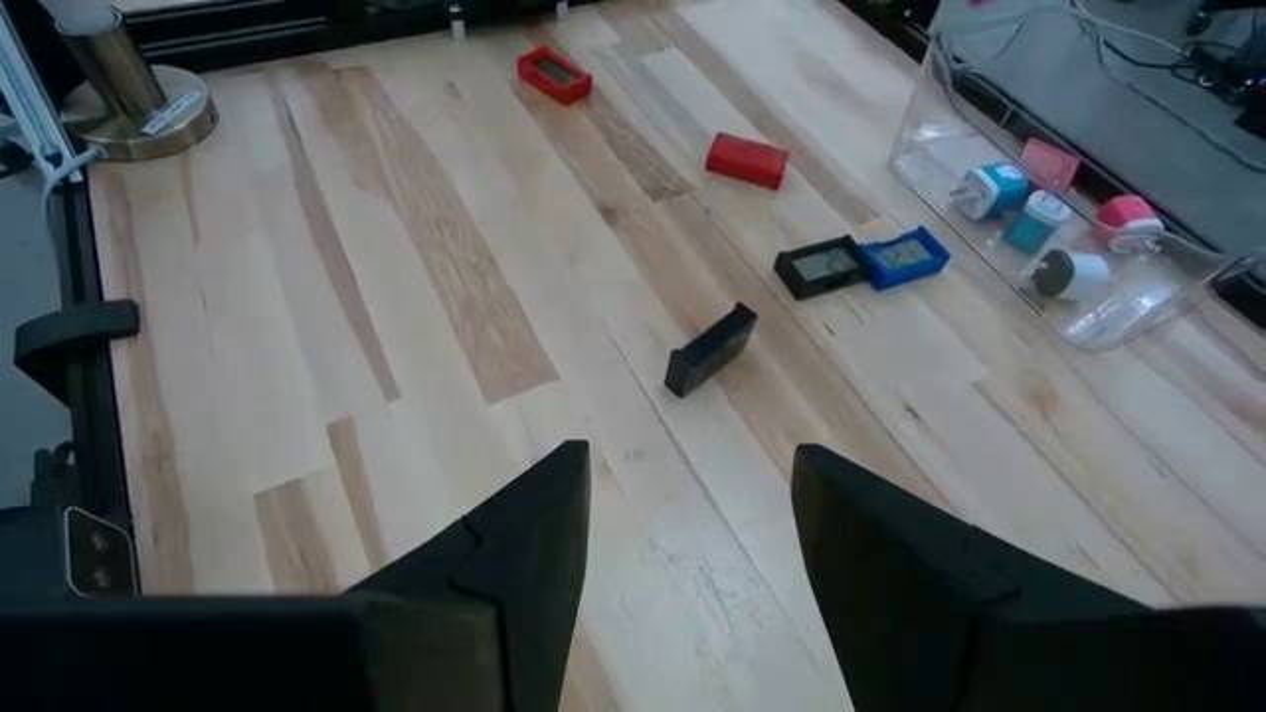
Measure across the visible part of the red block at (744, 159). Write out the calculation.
Physical size ≈ 6.0 cm
Opposite edges: (711, 150), (783, 170)
Apparent size = sqrt((783 - 711)^2 + (170 - 150)^2) = 75 px
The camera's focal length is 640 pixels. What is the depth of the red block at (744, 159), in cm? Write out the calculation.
Distance from the camera = focal length * physical size / apparent size = 640 * 6.0 / 75 = 51.2 cm
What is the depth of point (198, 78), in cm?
50.6
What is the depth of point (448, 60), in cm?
58.1
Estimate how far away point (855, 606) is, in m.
0.082
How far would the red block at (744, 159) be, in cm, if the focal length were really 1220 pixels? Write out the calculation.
Distance from the camera = focal length * physical size / apparent size = 1220 * 6.0 / 75 = 97.6 cm
